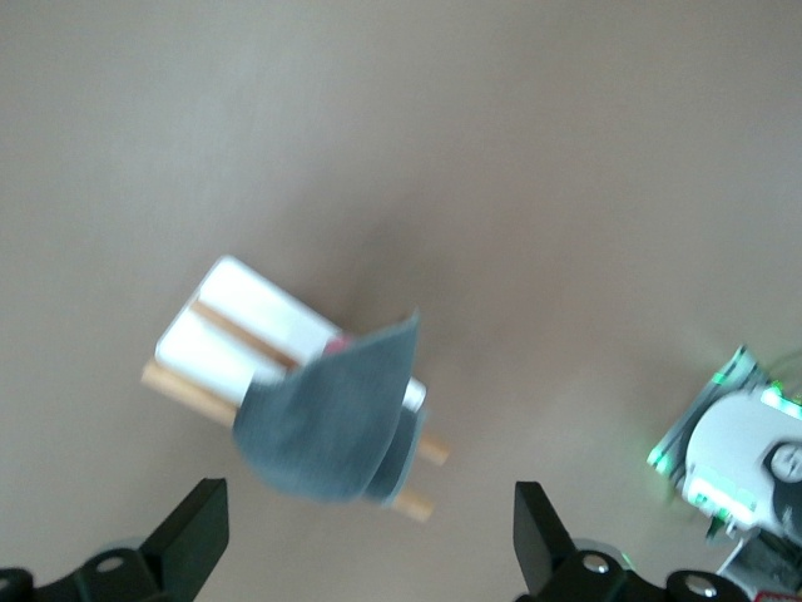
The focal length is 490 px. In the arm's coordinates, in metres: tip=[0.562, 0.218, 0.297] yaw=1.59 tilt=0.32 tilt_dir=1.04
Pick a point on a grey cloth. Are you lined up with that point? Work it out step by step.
Grey cloth: pixel (346, 454)
Spot straight below the gripper: (303, 296)
Error right in the image ~ 0.011 m
Error up in the image ~ -0.072 m
Image right, in the arm's axes = (cos(yaw), sin(yaw)) = (cos(1.59), sin(1.59)) = (-0.019, 1.000)
Image up, in the arm's axes = (-sin(yaw), cos(yaw)) = (-1.000, -0.019)
Move = error right * image right + error up * image up = 0.011 * (-0.019, 1.000) + (-0.072) * (-1.000, -0.019) = (0.072, 0.012) m
Goal = tip + move = (0.562, 0.218) + (0.072, 0.012) = (0.634, 0.230) m
Length of the move = sqrt(0.072**2 + 0.012**2) = 0.073 m
Lined up (within 0.02 m)? 0.073 >= 0.02, so no
